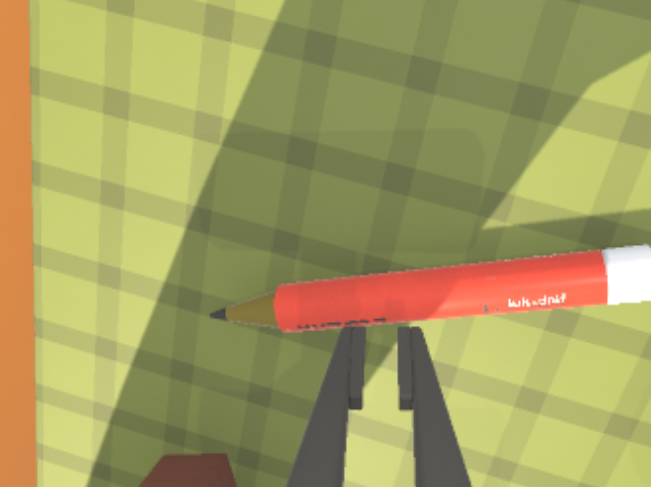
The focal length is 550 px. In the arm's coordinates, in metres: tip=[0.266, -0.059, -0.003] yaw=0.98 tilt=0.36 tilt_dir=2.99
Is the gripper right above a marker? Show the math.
Marker: at (458, 292)
Going straight down, the gripper lands at: (408, 256)
Gap right in the image ~ 0.014 m
Gap up in the image ~ -0.004 m
Image right, in the arm's axes = (cos(yaw), sin(yaw)) = (cos(0.98), sin(0.98)) = (0.557, 0.830)
Image up, in the arm's axes = (-sin(yaw), cos(yaw)) = (-0.830, 0.557)
Move = gap right * image right + gap up * image up = 0.014 * (0.557, 0.830) + (-0.004) * (-0.830, 0.557) = (0.011, 0.009) m
Goal = tip + move = (0.266, -0.059) + (0.011, 0.009) = (0.277, -0.050) m
Distance to move = sqrt(0.011**2 + 0.009**2) = 0.014 m
Lined up (within 0.02 m)? 0.014 < 0.02, so yes
